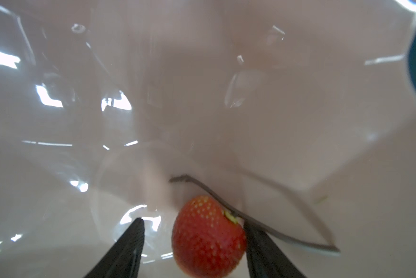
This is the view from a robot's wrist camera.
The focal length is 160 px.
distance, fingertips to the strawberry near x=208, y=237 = 0.8 inches
